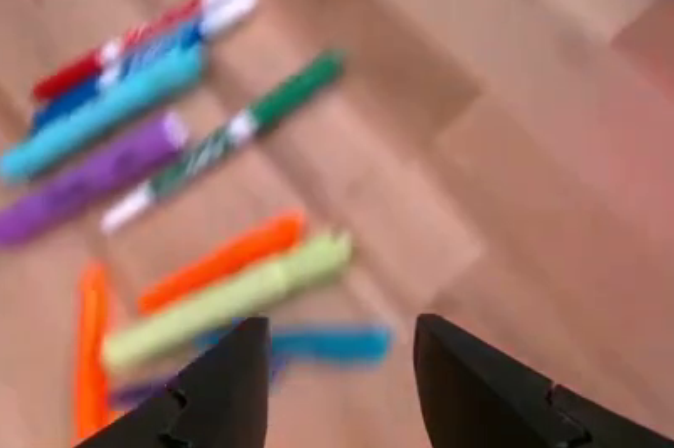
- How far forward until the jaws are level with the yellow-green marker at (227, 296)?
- About 11.4 cm
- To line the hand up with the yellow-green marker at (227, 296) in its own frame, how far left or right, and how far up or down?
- Left 3.9 cm; down 4.6 cm
